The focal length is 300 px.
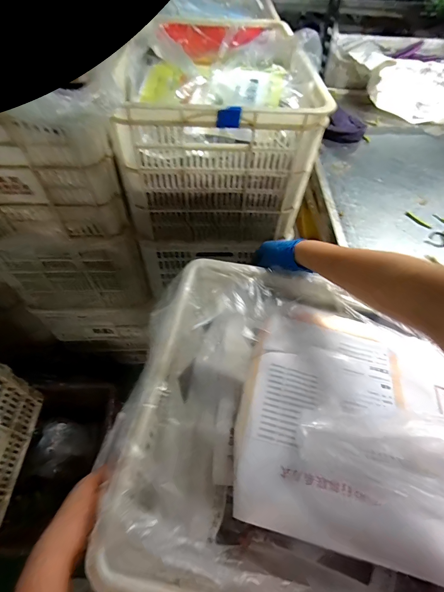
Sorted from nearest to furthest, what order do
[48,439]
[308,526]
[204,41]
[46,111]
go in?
[308,526] → [46,111] → [204,41] → [48,439]

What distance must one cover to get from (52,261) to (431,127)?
1.400m

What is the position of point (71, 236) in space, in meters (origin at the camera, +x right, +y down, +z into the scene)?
(-0.373, -0.148, 0.734)

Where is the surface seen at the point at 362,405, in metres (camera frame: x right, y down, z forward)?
(0.180, 0.139, 0.374)

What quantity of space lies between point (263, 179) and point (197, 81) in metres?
0.269

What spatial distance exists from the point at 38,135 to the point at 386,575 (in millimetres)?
781

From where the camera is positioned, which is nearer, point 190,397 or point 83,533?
point 83,533

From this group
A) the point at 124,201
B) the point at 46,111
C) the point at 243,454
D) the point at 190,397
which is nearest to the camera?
the point at 243,454

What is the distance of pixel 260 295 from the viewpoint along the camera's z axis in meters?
0.457

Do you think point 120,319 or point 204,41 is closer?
point 204,41

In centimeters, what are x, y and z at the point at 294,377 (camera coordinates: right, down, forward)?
(9.7, 10.9, 39.3)

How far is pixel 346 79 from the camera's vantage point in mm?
1236

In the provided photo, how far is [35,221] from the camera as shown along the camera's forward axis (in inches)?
27.54

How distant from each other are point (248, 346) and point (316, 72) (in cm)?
60.5

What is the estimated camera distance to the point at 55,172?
0.600 m

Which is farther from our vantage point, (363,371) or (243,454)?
(363,371)

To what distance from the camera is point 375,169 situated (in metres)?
0.875

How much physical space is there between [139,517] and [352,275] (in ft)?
1.161

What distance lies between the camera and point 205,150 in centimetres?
57.5

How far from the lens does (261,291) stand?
0.463m

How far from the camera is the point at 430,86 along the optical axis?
1208mm

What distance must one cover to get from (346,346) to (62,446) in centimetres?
100.5

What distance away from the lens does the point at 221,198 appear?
2.193ft
